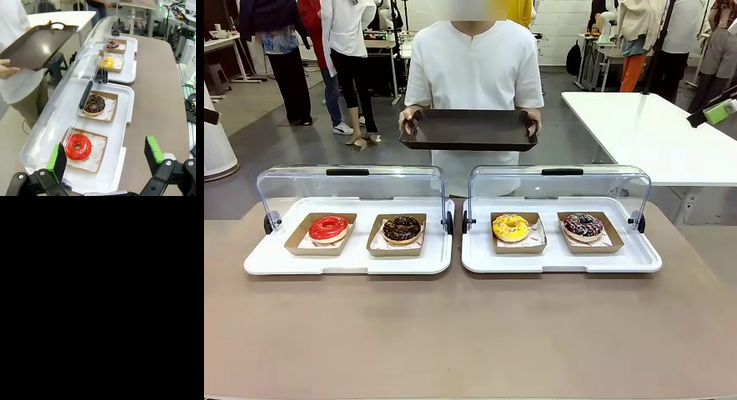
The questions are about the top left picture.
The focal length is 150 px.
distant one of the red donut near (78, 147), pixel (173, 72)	pixel (173, 72)
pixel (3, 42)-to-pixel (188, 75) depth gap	37.7 cm
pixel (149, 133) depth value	54.5 cm
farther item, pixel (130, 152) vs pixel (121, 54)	pixel (121, 54)
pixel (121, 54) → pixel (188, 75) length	51.2 cm
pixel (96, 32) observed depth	69.8 cm
